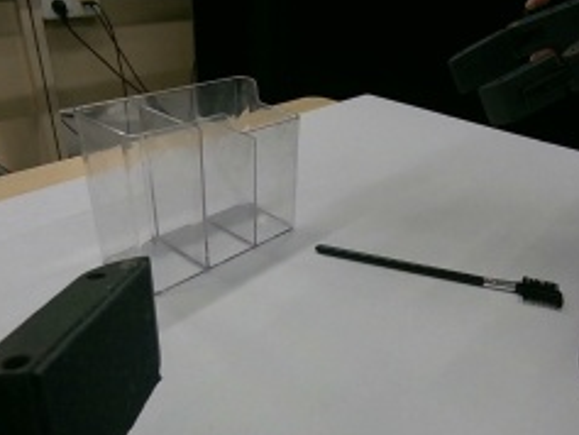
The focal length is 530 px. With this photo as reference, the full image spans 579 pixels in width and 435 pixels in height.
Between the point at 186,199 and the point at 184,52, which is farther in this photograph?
the point at 184,52

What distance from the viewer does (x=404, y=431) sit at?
233 mm

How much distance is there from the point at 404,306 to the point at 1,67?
1.578 metres

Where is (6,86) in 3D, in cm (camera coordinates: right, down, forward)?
(-79.9, -36.8, 158.5)

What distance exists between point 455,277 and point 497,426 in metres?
0.123

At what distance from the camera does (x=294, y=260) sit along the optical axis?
14.23 inches

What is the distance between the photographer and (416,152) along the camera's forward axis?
0.552 meters

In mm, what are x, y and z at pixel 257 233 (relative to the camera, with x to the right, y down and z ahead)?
(-21, 12, 370)

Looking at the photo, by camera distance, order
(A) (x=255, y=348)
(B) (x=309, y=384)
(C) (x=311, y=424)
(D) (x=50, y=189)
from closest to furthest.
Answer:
(C) (x=311, y=424)
(B) (x=309, y=384)
(A) (x=255, y=348)
(D) (x=50, y=189)

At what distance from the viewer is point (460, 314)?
31.3 cm

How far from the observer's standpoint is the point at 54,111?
5.569ft

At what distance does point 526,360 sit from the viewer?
276 mm

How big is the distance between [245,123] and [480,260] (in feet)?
0.640

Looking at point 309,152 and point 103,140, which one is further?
point 309,152

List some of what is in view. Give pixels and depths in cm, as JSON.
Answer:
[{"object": "wand", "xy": [436, 274], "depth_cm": 34.8}]

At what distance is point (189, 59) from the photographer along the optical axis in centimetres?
195.3

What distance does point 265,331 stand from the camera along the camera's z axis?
0.967 ft

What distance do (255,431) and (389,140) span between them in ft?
1.365
